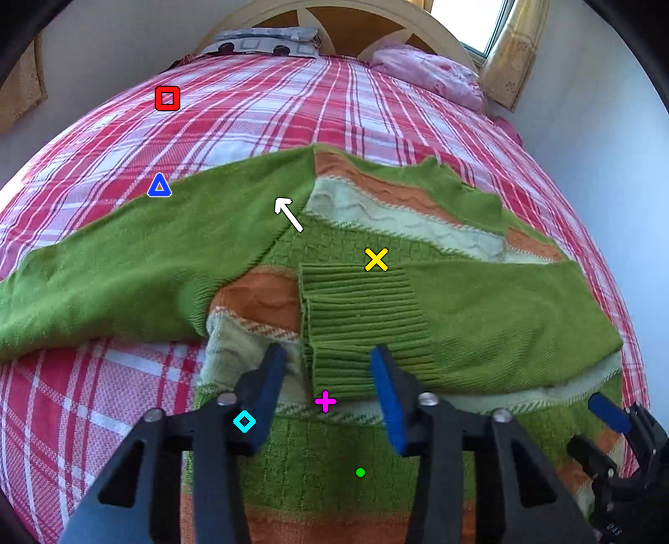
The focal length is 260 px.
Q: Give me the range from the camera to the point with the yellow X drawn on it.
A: 15.7 cm, roughly.
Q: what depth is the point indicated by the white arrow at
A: Estimated at 17.5 cm.
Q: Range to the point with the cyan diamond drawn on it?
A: Roughly 6.7 cm from the viewpoint.
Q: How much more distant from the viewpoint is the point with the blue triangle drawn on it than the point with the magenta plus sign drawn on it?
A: About 6.9 cm.
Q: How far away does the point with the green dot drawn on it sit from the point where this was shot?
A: Depth: 9.1 cm.
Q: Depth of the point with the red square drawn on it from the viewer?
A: About 31.7 cm.
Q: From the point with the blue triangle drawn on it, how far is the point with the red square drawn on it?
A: Around 34.0 cm.
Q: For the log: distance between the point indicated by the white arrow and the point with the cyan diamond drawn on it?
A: I get 14.9 cm.
